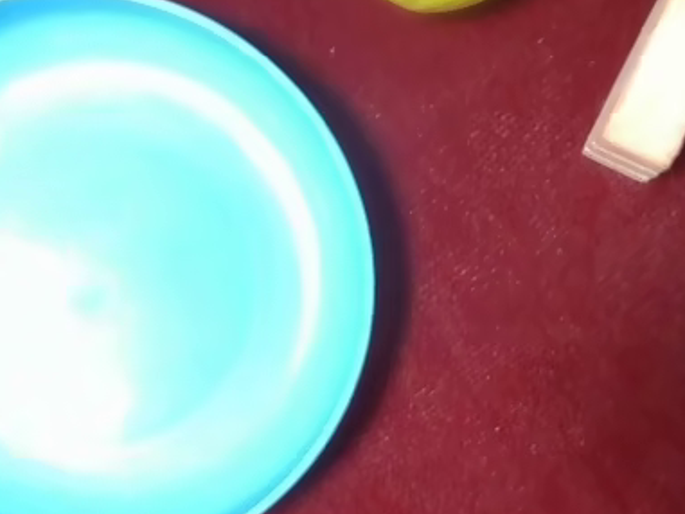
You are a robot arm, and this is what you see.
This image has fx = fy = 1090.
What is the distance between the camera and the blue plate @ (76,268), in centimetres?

Roughly 41.5 cm.

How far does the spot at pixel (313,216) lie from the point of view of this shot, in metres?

Looks like 0.408 m.

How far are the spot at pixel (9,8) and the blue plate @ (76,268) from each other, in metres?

Looks like 0.096 m.

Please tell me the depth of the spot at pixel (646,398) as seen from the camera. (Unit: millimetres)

The camera is 412 mm from the spot at pixel (646,398).

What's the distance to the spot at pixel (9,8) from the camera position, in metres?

It's 0.395 m away.

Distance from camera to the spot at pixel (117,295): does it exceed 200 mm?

yes

